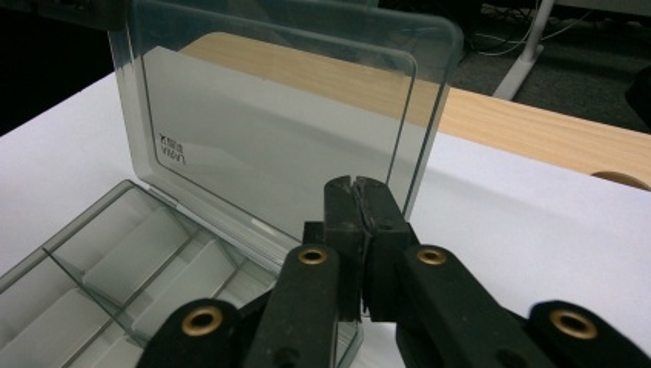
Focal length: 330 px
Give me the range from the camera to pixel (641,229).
21.3 cm
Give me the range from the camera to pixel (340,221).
8.2 cm
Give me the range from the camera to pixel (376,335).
19.1 cm
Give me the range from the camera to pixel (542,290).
19.6 cm
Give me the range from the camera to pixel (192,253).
24.0 cm
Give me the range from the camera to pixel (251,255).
19.1 cm
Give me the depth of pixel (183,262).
23.6 cm
